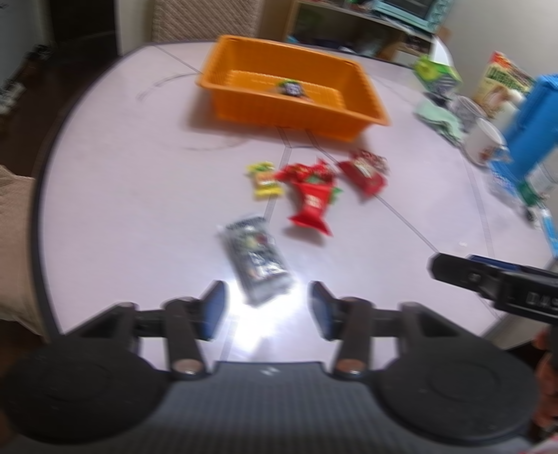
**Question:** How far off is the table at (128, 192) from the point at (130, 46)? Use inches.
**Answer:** 52.8in

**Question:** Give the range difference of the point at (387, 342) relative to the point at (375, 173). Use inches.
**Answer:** -3.3in

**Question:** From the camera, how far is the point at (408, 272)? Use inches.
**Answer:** 12.5in

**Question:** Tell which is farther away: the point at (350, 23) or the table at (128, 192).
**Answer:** the point at (350, 23)

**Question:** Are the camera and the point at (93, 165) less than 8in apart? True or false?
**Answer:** false

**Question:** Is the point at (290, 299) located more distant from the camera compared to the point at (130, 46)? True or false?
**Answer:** false

